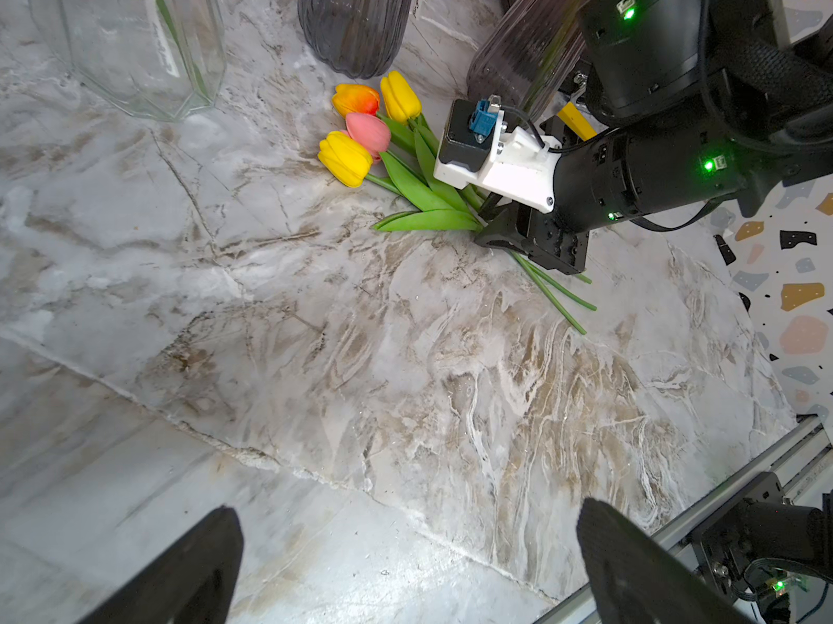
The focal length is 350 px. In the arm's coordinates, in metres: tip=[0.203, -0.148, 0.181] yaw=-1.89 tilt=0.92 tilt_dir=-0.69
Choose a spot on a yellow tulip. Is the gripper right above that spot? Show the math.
Yellow tulip: pixel (348, 160)
Spot straight below the gripper: (303, 488)
Gap right in the image ≈ 0.007 m
Gap up in the image ≈ 0.234 m
Image right, in the arm's axes = (cos(yaw), sin(yaw)) = (cos(-1.89), sin(-1.89)) = (-0.314, -0.949)
Image up, in the arm's axes = (-sin(yaw), cos(yaw)) = (0.949, -0.314)
Move = gap right * image right + gap up * image up = 0.007 * (-0.314, -0.949) + 0.234 * (0.949, -0.314) = (0.220, -0.080) m
Goal = tip + move = (0.203, -0.148) + (0.220, -0.080) = (0.423, -0.228) m
Distance to move = sqrt(0.220^2 + (-0.080)^2) = 0.234 m
Lined up (within 0.02 m)? 0.234 >= 0.02, so no
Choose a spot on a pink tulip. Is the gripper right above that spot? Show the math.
Pink tulip: pixel (369, 132)
Spot straight below the gripper: (303, 488)
Gap right in the image ≈ 0.022 m
Gap up in the image ≈ 0.263 m
Image right, in the arm's axes = (cos(yaw), sin(yaw)) = (cos(-1.89), sin(-1.89)) = (-0.314, -0.949)
Image up, in the arm's axes = (-sin(yaw), cos(yaw)) = (0.949, -0.314)
Move = gap right * image right + gap up * image up = 0.022 * (-0.314, -0.949) + 0.263 * (0.949, -0.314) = (0.243, -0.103) m
Goal = tip + move = (0.203, -0.148) + (0.243, -0.103) = (0.446, -0.251) m
Distance to move = sqrt(0.243^2 + (-0.103)^2) = 0.264 m
Lined up (within 0.02 m)? 0.264 >= 0.02, so no
